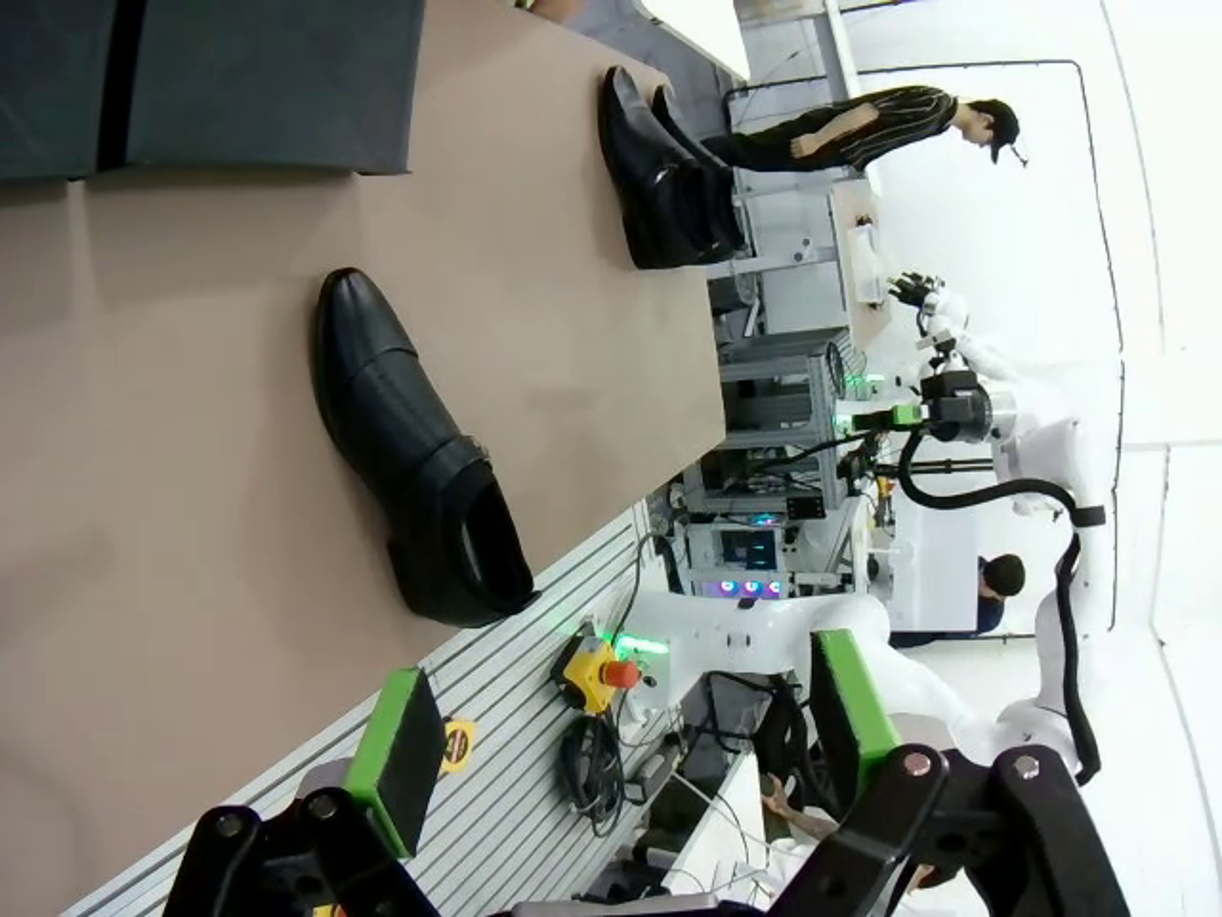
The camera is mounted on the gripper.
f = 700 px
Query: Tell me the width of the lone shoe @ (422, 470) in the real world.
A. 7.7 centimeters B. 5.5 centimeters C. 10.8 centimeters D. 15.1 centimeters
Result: A
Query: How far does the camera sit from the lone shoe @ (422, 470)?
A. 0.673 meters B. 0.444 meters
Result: B
